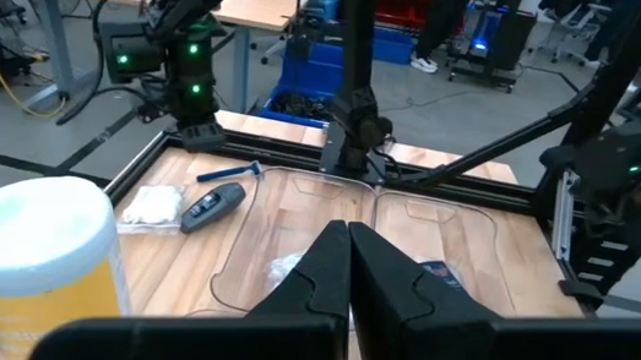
3D dist point [341, 194] to point [501, 99] - 12 feet
closer: point [501, 99] or point [82, 257] - point [82, 257]
point [109, 168] to point [47, 125] dist - 2 feet
nearer the camera, point [109, 168] or point [222, 298] - point [222, 298]
point [222, 298] distance from point [0, 150] - 7 feet
